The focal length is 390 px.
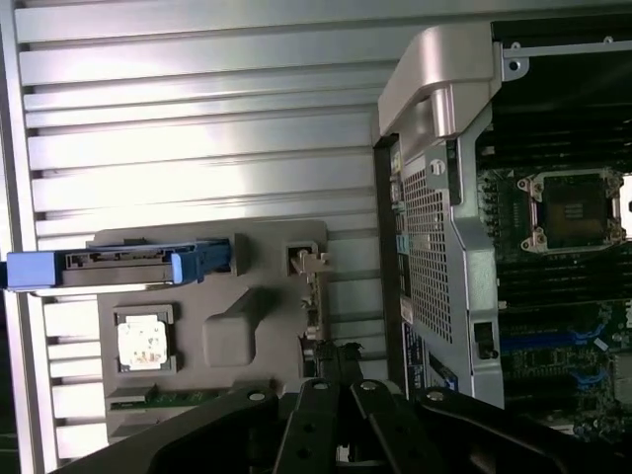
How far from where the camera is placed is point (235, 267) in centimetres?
32.6

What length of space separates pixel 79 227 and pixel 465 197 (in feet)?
1.132

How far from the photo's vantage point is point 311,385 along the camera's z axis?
4.25 inches

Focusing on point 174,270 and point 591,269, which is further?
point 591,269

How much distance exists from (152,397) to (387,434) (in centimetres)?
33.2

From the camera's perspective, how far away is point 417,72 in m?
0.211

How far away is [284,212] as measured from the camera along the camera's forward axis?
37.1 cm

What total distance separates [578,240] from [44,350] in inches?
20.23

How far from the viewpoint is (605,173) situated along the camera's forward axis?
353 mm

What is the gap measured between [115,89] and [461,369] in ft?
1.239

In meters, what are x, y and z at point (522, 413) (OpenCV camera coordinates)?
(0.194, 0.160, 0.359)

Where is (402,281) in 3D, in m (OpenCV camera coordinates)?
(0.077, 0.036, 0.345)

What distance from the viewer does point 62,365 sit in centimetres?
37.1

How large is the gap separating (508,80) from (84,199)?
14.36 inches

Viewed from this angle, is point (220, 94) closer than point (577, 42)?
No

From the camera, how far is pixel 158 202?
369mm

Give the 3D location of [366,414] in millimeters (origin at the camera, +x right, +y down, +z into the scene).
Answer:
(12, 41, 92)

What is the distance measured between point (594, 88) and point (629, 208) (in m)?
0.116

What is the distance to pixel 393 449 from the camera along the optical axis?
7.6cm

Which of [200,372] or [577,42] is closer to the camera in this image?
[577,42]

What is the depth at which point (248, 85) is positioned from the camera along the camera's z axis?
36.5 cm
